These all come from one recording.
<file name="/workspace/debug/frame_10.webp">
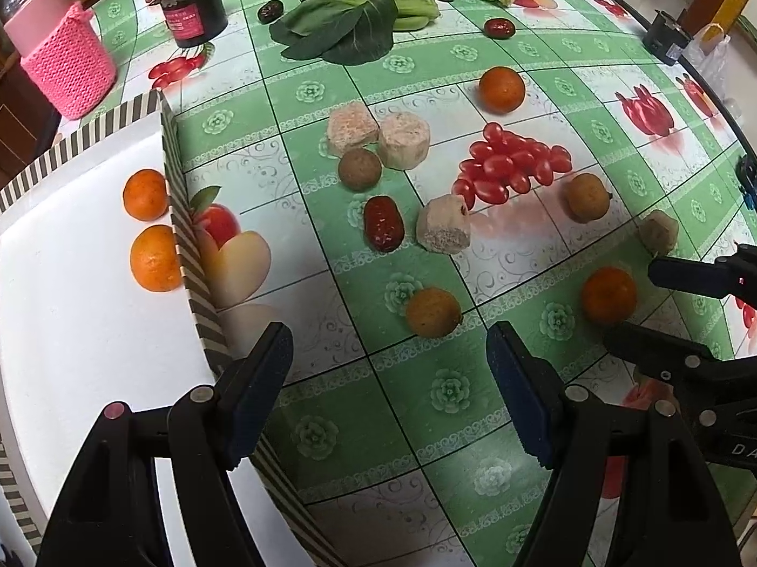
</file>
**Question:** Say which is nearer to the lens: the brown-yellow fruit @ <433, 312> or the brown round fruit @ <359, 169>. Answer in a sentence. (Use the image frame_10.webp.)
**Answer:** The brown-yellow fruit is nearer.

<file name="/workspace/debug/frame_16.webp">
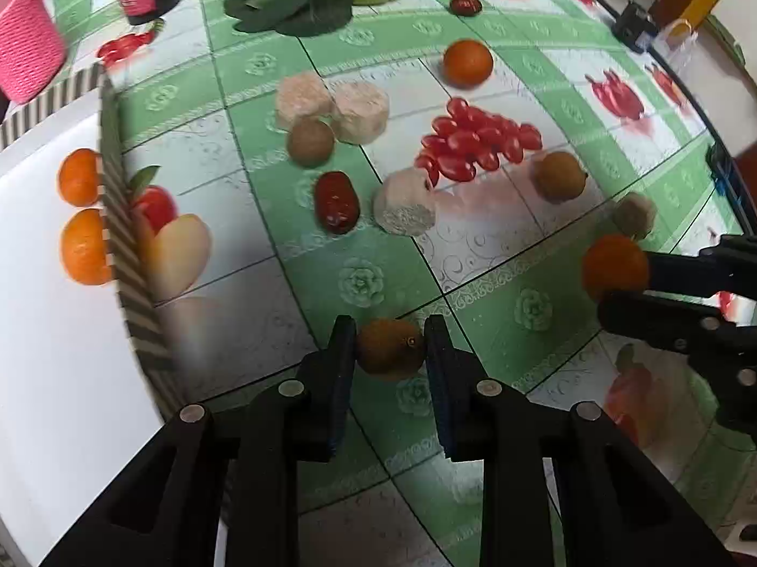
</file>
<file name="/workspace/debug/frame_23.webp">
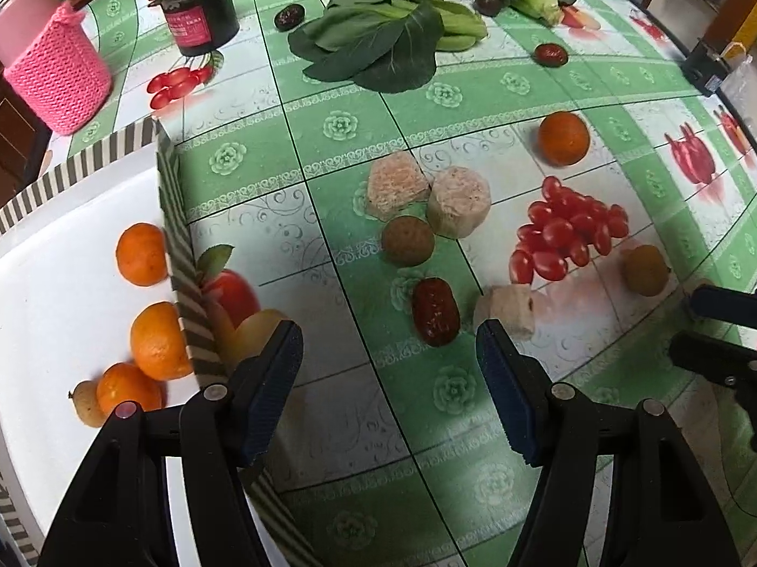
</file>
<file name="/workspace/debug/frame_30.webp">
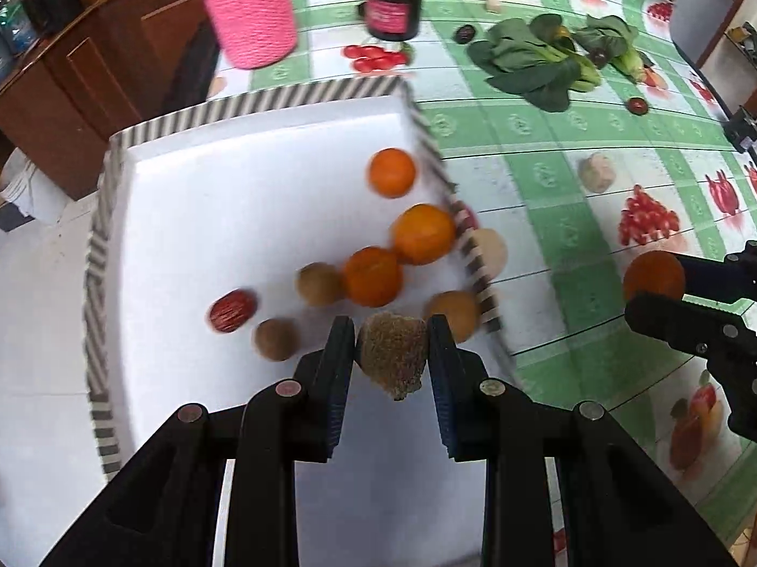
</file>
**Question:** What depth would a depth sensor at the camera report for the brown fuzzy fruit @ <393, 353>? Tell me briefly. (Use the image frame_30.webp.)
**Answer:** Depth: 10.4 centimetres.

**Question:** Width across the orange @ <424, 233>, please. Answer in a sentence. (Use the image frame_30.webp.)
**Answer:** It's about 3.5 centimetres across.

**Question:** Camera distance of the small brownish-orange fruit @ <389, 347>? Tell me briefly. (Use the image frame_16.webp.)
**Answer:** Roughly 10.6 centimetres.

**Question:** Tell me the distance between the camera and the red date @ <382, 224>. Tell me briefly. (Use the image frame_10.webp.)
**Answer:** Close to 15.8 centimetres.

